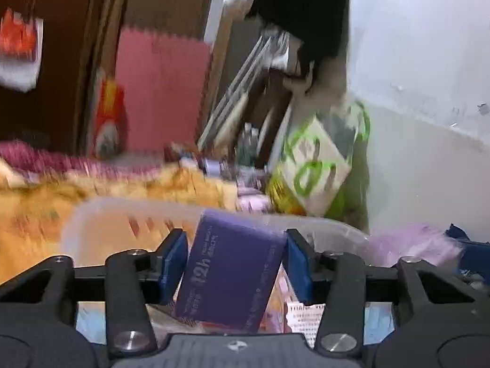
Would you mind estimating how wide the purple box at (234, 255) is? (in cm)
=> 3.5 centimetres
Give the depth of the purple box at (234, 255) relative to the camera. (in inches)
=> 5.2 inches
